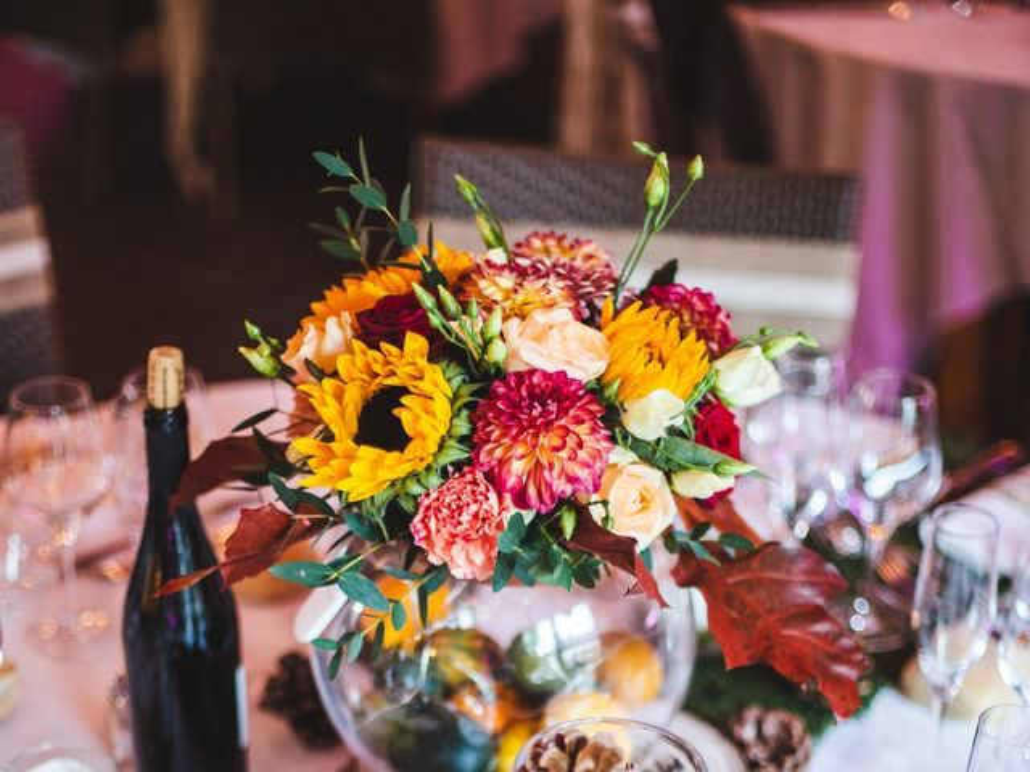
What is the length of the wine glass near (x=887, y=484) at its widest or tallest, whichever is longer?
0.22 meters.
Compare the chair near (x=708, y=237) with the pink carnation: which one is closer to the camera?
The pink carnation.
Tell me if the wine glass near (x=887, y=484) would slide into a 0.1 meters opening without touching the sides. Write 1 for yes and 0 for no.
1
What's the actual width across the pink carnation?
0.06 meters.
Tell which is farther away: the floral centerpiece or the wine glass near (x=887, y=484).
The wine glass.
